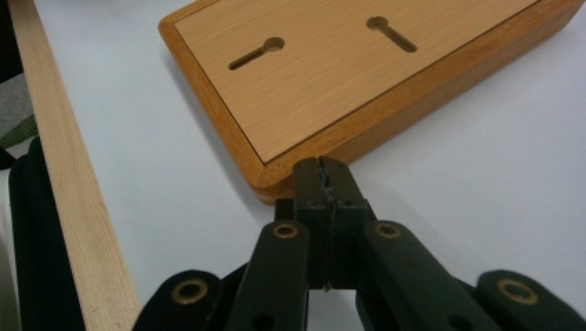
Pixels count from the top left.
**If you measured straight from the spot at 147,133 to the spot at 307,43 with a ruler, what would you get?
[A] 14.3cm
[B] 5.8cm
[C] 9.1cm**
C

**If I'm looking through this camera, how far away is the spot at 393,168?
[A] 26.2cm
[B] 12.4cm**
B

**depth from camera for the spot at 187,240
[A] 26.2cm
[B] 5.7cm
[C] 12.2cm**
C

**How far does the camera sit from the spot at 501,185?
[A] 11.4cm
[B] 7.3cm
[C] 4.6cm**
A

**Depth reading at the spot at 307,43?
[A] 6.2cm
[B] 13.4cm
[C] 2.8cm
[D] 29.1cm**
B

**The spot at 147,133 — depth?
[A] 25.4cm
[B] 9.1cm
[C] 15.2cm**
C

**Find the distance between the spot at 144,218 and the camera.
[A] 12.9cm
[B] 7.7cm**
A

